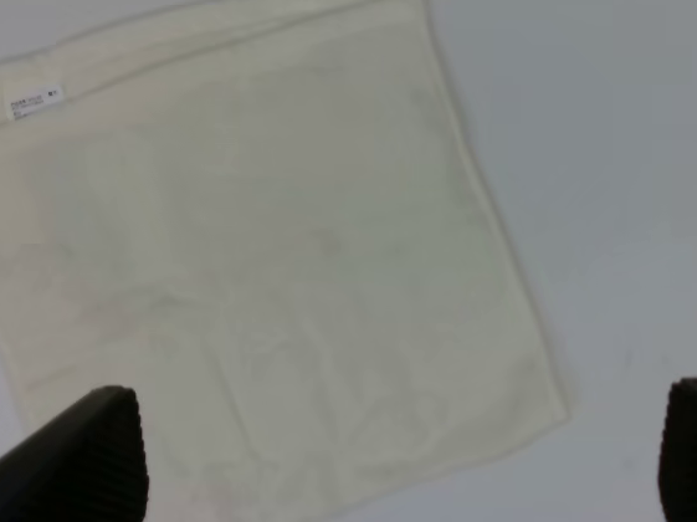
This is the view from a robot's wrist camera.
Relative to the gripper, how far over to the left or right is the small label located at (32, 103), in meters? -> left: 0.165
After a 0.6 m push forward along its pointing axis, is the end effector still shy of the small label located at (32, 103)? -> No
